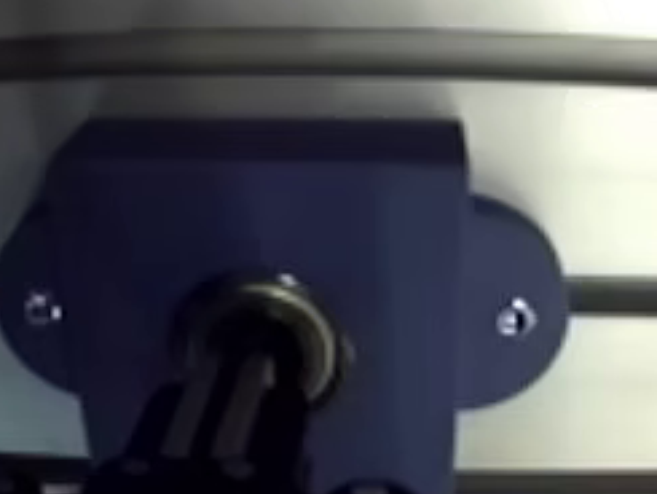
In camera coordinates, the point at (398, 138) has a depth of 18.6 cm.
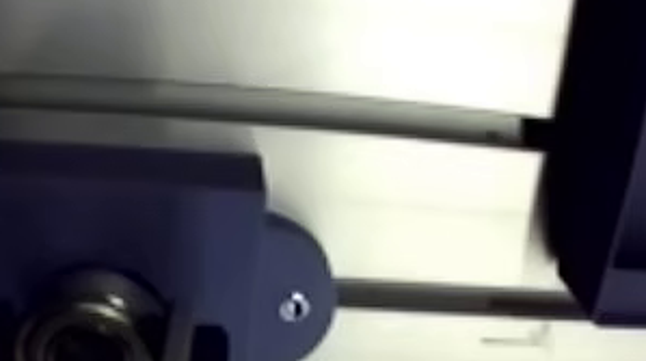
In camera coordinates, the point at (135, 20) has a depth of 19.1 cm.
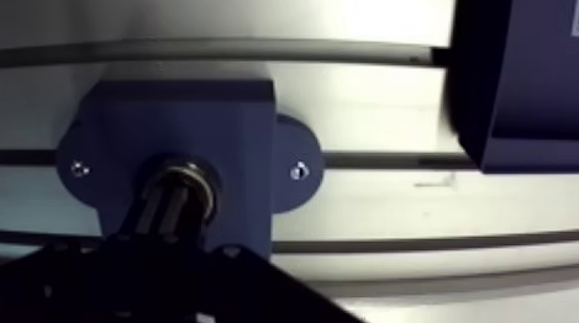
In camera coordinates, the point at (57, 229) has a depth of 21.9 cm.
